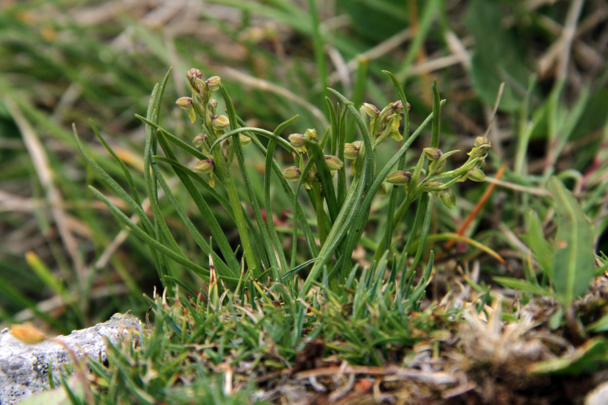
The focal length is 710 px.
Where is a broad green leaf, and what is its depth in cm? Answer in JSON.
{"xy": [570, 245], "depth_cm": 22.7}
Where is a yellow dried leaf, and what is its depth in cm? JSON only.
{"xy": [28, 333], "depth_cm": 23.0}
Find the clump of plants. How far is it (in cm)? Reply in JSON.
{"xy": [307, 173], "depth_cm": 24.3}
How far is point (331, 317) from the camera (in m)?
0.23
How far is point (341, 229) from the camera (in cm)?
24.9
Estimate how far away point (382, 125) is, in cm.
25.1
